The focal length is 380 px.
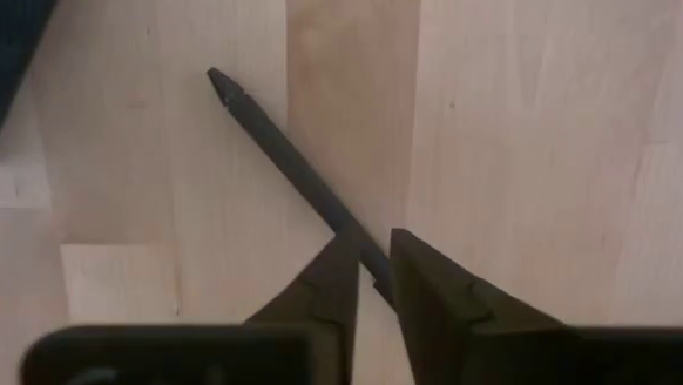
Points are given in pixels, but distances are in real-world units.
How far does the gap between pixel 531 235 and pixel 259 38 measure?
13.3 centimetres

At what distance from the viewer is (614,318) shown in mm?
174

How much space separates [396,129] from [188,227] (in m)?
0.090

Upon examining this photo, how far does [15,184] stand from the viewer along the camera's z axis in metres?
0.140

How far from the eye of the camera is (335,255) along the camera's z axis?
3.29 inches

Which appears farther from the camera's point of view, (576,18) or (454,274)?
(576,18)

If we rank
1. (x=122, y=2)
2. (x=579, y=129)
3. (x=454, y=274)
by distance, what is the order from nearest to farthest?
(x=454, y=274)
(x=122, y=2)
(x=579, y=129)

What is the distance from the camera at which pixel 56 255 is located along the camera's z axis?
0.487 feet

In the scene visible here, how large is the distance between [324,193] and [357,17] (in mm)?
65

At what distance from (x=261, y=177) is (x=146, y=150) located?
1.73 inches

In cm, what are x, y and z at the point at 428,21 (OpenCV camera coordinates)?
(3.1, -6.1, 13.5)

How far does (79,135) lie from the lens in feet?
0.449

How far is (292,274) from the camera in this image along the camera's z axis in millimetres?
158

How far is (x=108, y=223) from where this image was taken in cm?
14.7

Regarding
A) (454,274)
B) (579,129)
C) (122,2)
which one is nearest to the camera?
(454,274)

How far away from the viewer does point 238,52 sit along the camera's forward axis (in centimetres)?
13.3

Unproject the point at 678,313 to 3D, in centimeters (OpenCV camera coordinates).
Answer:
(15.3, 5.5, 17.6)

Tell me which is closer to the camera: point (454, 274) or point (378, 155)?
point (454, 274)

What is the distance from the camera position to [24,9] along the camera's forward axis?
4.66 inches

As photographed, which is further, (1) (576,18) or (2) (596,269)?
(2) (596,269)

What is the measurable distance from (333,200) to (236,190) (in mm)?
38

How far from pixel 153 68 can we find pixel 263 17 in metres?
0.044

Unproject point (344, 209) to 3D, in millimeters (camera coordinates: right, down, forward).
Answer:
(1, 7, 151)
